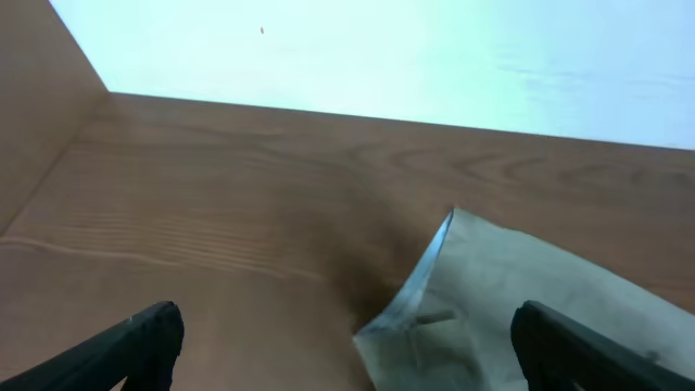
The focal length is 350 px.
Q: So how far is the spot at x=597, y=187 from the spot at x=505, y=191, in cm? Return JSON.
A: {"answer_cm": 17.5}
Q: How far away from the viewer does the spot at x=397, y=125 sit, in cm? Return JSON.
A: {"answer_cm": 70.0}
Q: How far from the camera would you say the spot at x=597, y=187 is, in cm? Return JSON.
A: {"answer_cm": 63.4}
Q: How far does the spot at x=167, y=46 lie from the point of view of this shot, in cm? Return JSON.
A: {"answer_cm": 61.7}
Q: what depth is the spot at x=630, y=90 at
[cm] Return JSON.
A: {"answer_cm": 59.4}
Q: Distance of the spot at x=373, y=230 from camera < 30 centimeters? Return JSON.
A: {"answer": false}
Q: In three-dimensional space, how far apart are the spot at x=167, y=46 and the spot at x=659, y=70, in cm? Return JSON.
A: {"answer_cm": 82.3}
